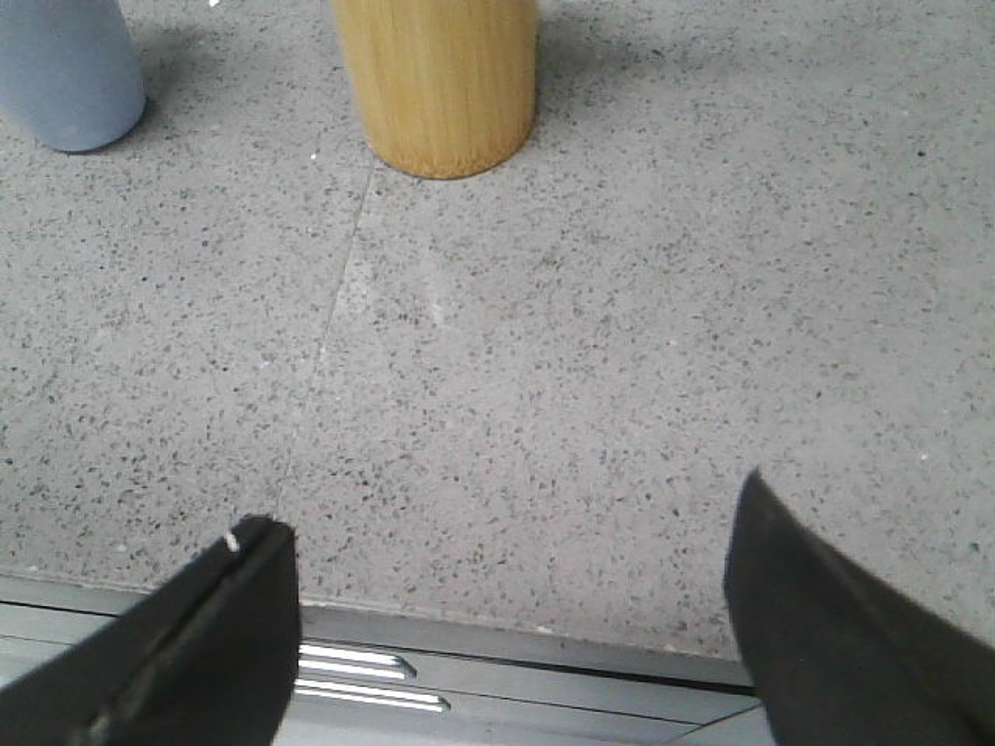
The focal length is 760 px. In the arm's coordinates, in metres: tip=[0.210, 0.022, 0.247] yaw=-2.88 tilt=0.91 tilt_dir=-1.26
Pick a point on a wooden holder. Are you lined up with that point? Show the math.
Wooden holder: pixel (440, 69)
Going straight down, the gripper lands at: (541, 698)
Offset right in the picture ≈ -0.027 m
Offset up in the picture ≈ 0.206 m
Picture right, in the arm's axes = (cos(yaw), sin(yaw)) = (cos(-2.88), sin(-2.88)) = (-0.966, -0.259)
Picture up, in the arm's axes = (-sin(yaw), cos(yaw)) = (0.259, -0.966)
Move = offset right × picture right + offset up × picture up = -0.027 × (-0.966, -0.259) + 0.206 × (0.259, -0.966) = (0.079, -0.192) m
Target = tip + move = (0.210, 0.022) + (0.079, -0.192) = (0.289, -0.170) m
Distance to move = √(0.079² + (-0.192)²) = 0.208 m
Lined up (within 0.02 m)? 0.208 ≥ 0.02, so no
